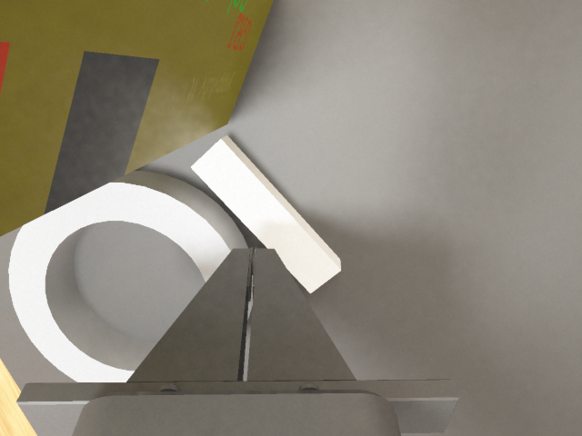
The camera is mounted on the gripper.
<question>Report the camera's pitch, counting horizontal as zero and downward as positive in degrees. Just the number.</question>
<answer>72</answer>
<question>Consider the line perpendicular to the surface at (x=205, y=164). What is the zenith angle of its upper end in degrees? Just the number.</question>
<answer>0</answer>
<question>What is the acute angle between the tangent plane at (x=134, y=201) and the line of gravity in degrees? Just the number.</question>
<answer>90</answer>
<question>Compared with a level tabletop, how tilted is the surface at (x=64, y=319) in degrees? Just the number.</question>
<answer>90</answer>
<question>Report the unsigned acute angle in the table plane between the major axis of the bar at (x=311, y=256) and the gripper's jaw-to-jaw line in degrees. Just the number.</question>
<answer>48</answer>
